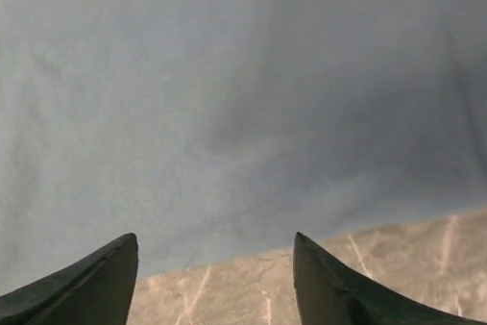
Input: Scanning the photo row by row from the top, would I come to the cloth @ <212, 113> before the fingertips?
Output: yes
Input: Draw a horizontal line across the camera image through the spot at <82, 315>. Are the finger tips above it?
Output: yes
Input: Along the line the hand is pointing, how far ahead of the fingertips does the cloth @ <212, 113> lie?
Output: 2.7in
